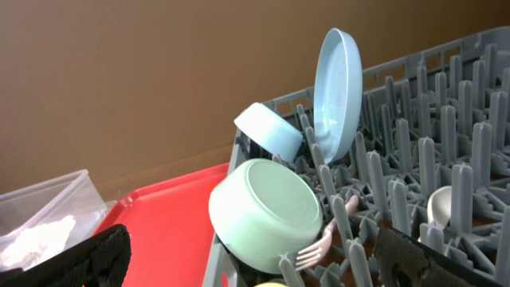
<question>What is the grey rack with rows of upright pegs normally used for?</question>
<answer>It is used to hold washed dishes while they dry.</answer>
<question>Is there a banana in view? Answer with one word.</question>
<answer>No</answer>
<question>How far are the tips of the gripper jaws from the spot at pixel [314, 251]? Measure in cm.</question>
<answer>14.5 cm</answer>
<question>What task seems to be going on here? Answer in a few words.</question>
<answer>Loading or unloading a dish rack</answer>
